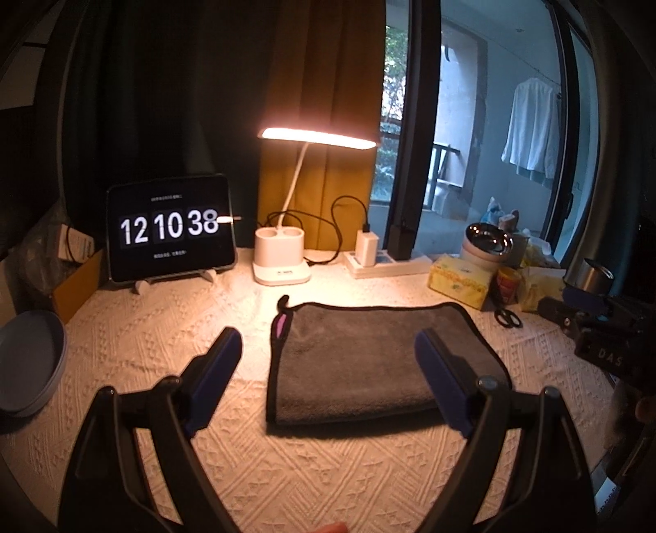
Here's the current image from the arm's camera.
Of the point at column 477, row 369 and the point at column 340, row 164, is the latter farther from the camera?
Yes
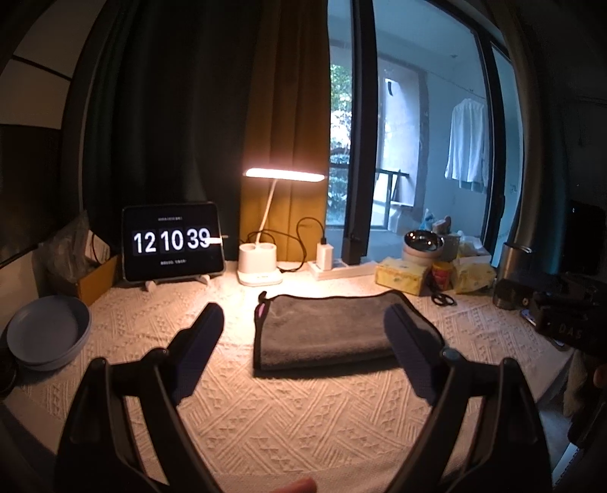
Of the point at column 465, row 223 and the point at column 320, row 153, is the latter farther from the camera?
No
